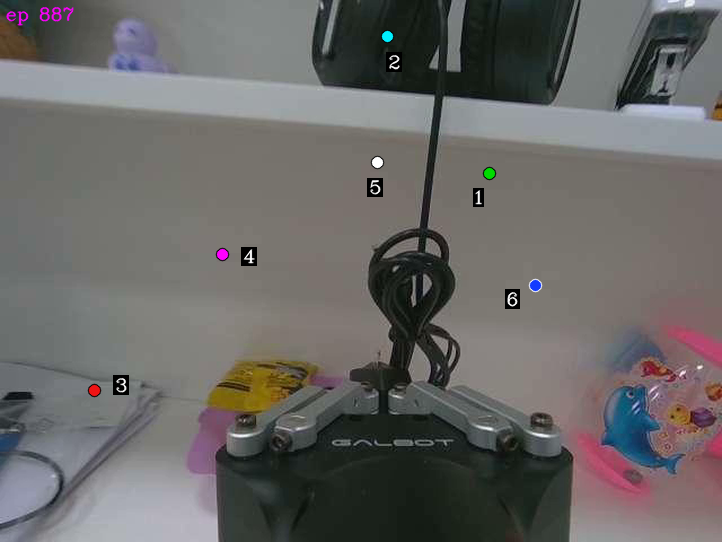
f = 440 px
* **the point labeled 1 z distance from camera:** 44.8 cm.
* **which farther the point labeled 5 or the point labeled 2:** The point labeled 5.
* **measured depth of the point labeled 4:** 49.2 cm.
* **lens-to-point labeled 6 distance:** 47.8 cm.
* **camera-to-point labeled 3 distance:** 50.6 cm.
